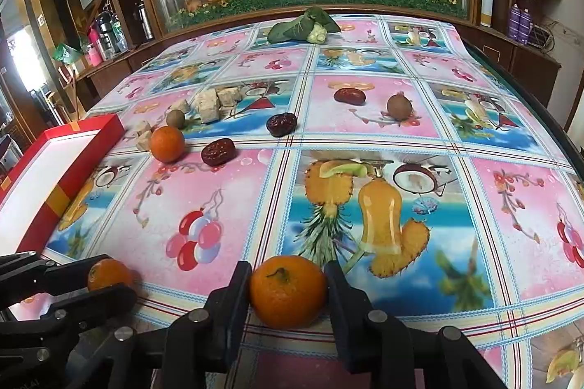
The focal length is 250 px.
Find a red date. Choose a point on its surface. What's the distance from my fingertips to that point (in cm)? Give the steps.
Where the fingertips would meet: at (288, 275), depth ≈ 12.9 cm
Red date: at (219, 152), depth ≈ 18.9 cm
Ahead = object depth - fingertip depth = 18.9 - 12.9 = 6.0 cm
Right of the fingertips ≈ -5.3 cm
Down from the fingertips ≈ -7.8 cm
Straight-line distance = √(ahead² + right² + down²) = √(6.0² + (-5.3)² + (-7.8)²) = 11.2 cm
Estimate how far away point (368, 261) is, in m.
0.128
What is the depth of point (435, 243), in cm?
12.7
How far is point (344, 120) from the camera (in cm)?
21.5
